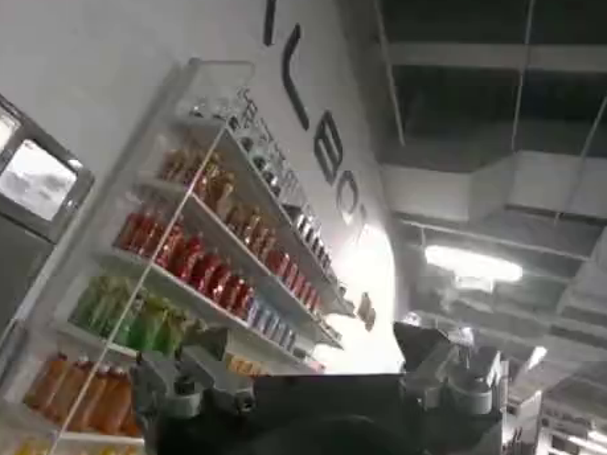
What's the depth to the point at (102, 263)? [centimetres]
Approximately 152.3 centimetres.
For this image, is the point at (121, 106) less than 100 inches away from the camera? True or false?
true
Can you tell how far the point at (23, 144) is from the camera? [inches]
It's about 20.4 inches away.
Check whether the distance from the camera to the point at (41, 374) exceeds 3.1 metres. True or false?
false
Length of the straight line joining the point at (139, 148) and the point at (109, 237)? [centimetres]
34.4 centimetres or so.
